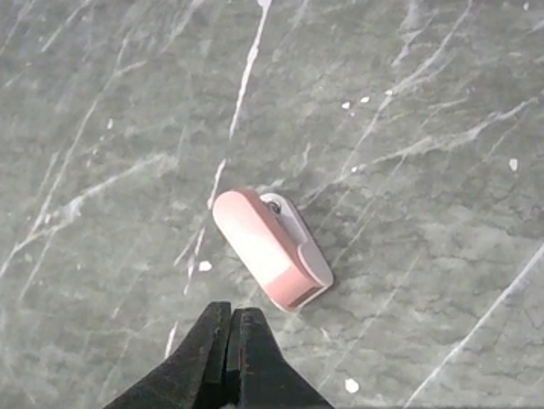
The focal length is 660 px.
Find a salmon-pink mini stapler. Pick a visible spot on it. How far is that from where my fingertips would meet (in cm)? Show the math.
Where the fingertips would meet: pixel (235, 321), depth ≈ 14.9 cm
Salmon-pink mini stapler: pixel (256, 218), depth ≈ 32.1 cm
Forward = object depth - fingertip depth = 32.1 - 14.9 = 17.2 cm
Right of the fingertips ≈ 0.3 cm
Down from the fingertips ≈ -2.9 cm
Straight-line distance = √(forward² + right² + down²) = √(17.2² + 0.3² + (-2.9)²) = 17.4 cm
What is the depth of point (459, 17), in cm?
32.3
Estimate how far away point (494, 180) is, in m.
0.305
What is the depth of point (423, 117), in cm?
32.7
